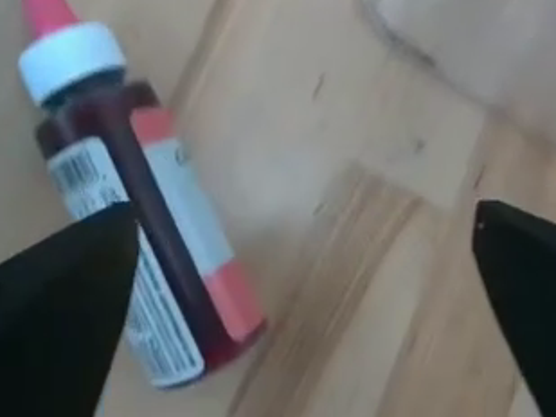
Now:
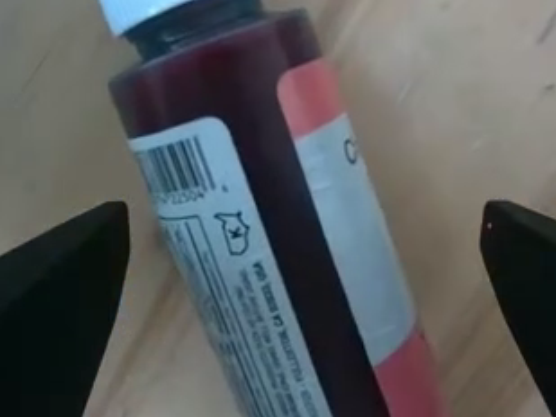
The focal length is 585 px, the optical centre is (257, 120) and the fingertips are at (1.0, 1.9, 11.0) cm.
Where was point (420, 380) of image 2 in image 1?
[237, 291]
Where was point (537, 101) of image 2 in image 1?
[316, 131]
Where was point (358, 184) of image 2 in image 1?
[187, 177]
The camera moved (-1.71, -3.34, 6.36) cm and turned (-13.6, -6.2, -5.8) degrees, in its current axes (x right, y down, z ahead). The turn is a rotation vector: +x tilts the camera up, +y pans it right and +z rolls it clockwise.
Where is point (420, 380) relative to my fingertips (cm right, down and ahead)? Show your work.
In image 1: (237, 291)
Lens distortion: small
With the camera's turn undone = (237, 291) rotated by (13.6, 6.2, 5.8) degrees = (290, 148)
Shift in y = 148 - 380 = -232 px
Pixels from centre = 148 - 120 = 28 px
Depth = (focal length × move down - pixels from centre × move ahead) / shift = (585 × (-3.34) - 28 × 6.36) / (-232) = (-1953.9 - 178.08) / (-232) = -2131.98 / (-232) = 9.2 cm
Right of the camera = (x - centre x) × depth / focal length = (420 - 257) × 9.2 / 585 = 2.6 cm
Down from the camera = (y - centre y) × depth / focal length = (380 - 120) × 9.2 / 585 = 4.1 cm
From the fingertips = (right, down, depth) - fingertips = (2.6, 4.1, 9.2) - (1.0, 1.9, 11.0) = (1.6, 2.2, -1.8) cm
If I closed now, would that point be between the fingertips? maybe
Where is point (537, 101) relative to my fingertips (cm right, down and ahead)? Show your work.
In image 1: (316, 131)
Lens distortion: small
With the camera's turn undone = (316, 131) rotated by (13.6, 6.2, 5.8) degrees = (389, -1)
Shift in x = 389 - 537 = -148 px
Pixels from centre = 389 - 257 = 132 px
Depth = (focal length × move right - pixels from centre × move ahead) / shift = (585 × (-1.71) - 132 × 6.36) / (-148) = (-1000.35 - 839.52) / (-148) = -1839.87 / (-148) = 12.4 cm
Right of the camera = (x - centre x) × depth / focal length = (537 - 257) × 12.4 / 585 = 5.9 cm
Down from the camera = (y - centre y) × depth / focal length = (101 - 120) × 12.4 / 585 = -0.4 cm
From the fingertips = (right, down, depth) - fingertips = (5.9, -0.4, 12.4) - (1.0, 1.9, 11.0) = (4.9, -2.3, 1.4) cm
If I closed now, would that point be between the fingertips? no
